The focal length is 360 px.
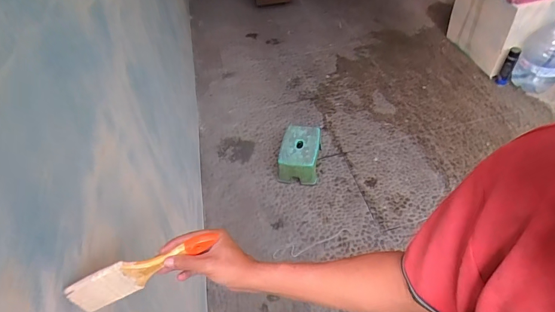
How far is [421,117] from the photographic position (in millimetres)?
2023

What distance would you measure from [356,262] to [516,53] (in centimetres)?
209.2

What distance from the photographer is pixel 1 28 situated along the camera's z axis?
21.13 inches

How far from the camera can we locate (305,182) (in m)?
1.816

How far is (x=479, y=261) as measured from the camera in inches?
11.44

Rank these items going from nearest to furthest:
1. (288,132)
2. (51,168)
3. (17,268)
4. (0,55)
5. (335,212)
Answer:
1. (17,268)
2. (0,55)
3. (51,168)
4. (335,212)
5. (288,132)

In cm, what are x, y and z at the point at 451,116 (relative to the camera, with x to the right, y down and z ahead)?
(98.5, -22.5, 200.2)

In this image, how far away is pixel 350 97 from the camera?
2.182m

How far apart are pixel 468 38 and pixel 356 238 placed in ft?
5.274

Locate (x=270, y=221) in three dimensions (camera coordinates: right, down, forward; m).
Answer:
(-0.029, 0.303, 1.684)

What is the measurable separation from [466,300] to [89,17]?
3.012 feet

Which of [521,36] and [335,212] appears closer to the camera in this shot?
[335,212]

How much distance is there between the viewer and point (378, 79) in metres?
2.261

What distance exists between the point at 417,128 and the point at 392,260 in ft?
5.359

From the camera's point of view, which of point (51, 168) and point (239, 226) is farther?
point (239, 226)

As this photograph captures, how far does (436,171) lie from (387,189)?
0.268 metres

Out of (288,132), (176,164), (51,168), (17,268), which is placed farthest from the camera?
(288,132)

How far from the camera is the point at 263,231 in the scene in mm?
1653

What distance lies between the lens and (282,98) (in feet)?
7.503

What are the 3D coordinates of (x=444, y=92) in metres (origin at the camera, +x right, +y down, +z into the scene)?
(1.016, -0.387, 2.149)

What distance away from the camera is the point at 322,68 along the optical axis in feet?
8.061

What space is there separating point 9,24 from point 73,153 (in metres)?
0.214
